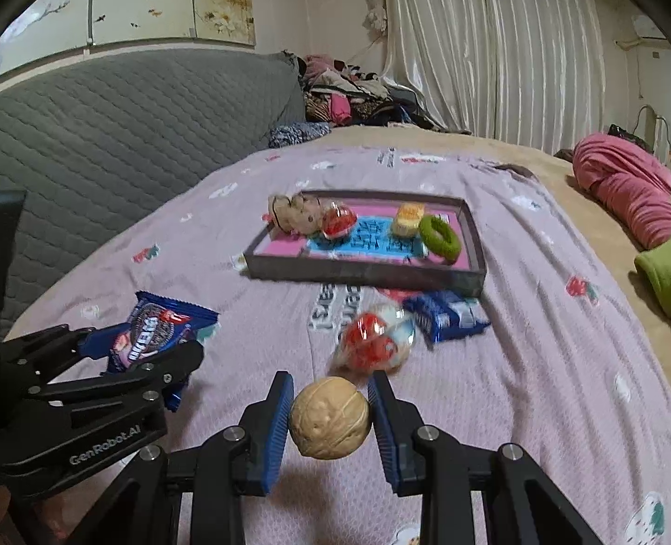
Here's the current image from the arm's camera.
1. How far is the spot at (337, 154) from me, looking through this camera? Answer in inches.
It's roughly 33.9 in from the lens.
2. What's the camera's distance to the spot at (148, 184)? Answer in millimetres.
It's roughly 685 mm from the lens.
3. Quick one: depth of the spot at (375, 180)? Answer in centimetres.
It's about 61.5 cm away.
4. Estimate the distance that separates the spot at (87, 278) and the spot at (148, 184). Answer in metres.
About 0.408 m apart.
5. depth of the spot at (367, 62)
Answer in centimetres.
Looks like 213.2 cm.
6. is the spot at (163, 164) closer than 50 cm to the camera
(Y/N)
N
